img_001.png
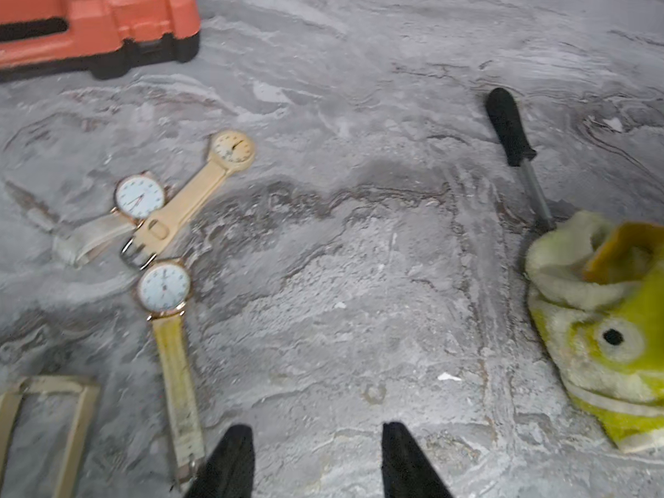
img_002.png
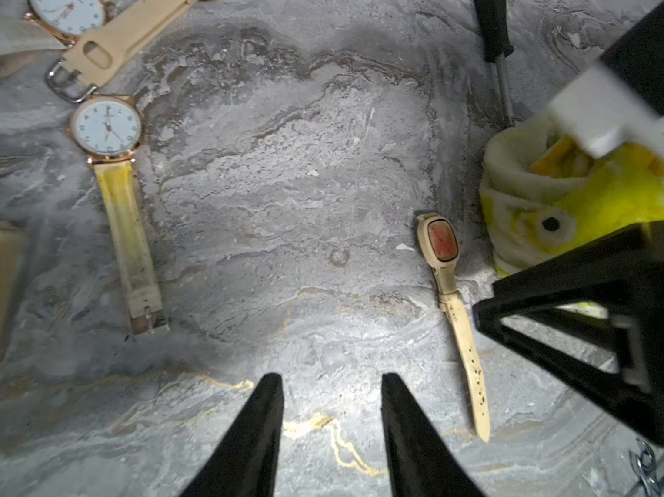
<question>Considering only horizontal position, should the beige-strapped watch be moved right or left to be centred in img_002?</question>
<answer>Left.</answer>
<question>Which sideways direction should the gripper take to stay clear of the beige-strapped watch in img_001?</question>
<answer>Right.</answer>
